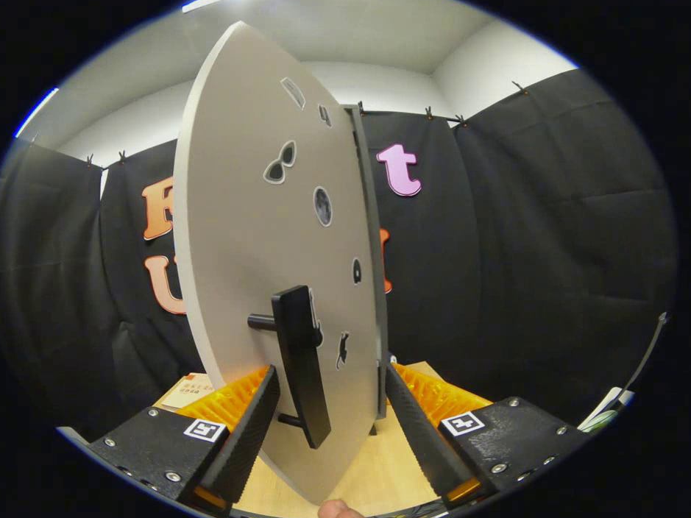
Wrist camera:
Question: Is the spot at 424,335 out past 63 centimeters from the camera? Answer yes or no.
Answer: yes

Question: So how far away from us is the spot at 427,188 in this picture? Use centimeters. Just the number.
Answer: 94.0

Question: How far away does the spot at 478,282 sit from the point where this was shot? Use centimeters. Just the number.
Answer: 95.8

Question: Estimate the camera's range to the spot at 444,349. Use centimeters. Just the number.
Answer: 95.3

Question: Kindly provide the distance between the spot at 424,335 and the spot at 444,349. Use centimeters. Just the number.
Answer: 14.8

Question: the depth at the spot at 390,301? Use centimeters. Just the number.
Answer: 93.7

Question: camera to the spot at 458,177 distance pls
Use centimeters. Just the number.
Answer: 94.8

